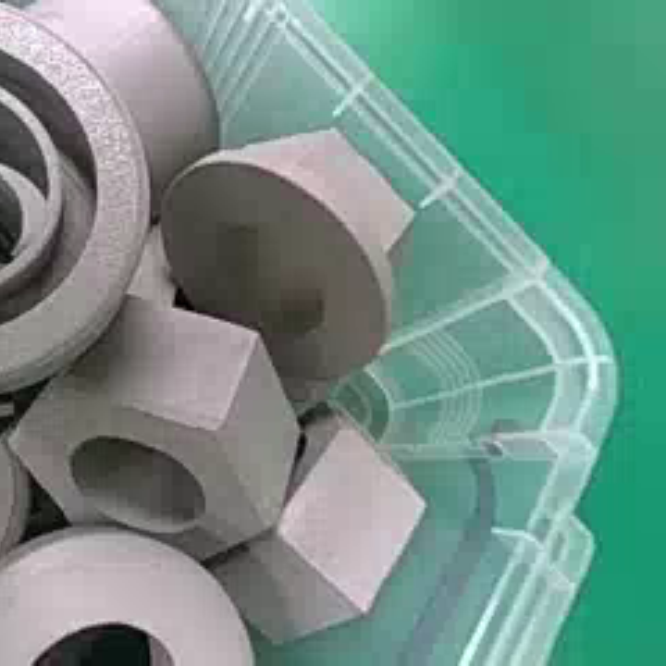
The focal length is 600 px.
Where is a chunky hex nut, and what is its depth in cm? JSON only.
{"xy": [156, 437], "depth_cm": 18.8}
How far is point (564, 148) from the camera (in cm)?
47.9
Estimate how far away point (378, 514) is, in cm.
22.9
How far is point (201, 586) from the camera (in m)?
0.18
